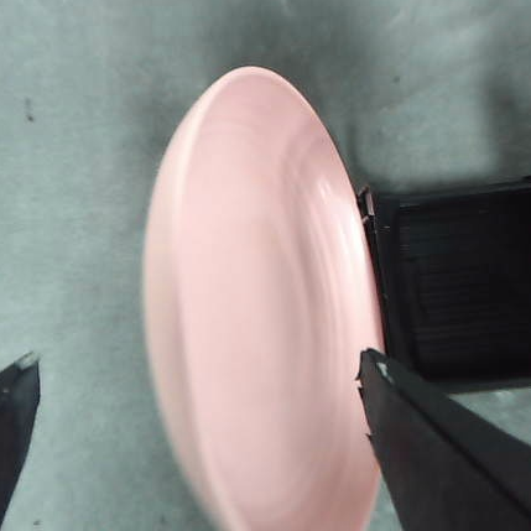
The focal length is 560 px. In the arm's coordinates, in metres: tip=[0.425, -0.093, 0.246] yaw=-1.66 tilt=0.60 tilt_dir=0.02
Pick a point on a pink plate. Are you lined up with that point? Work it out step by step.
Pink plate: at (261, 307)
Spot straight below the gripper: (223, 371)
Error right in the picture ≈ 0.016 m
Error up in the picture ≈ 0.028 m
Picture right, in the arm's axes = (cos(yaw), sin(yaw)) = (cos(-1.66), sin(-1.66)) = (-0.089, -0.996)
Picture up, in the arm's axes = (-sin(yaw), cos(yaw)) = (0.996, -0.089)
Move = error right × picture right + error up × picture up = 0.016 × (-0.089, -0.996) + 0.028 × (0.996, -0.089) = (0.026, -0.018) m
Goal = tip + move = (0.425, -0.093) + (0.026, -0.018) = (0.451, -0.111) m
Distance to move = √(0.026² + (-0.018)²) = 0.032 m
Lined up (within 0.02 m)? 0.032 ≥ 0.02, so no
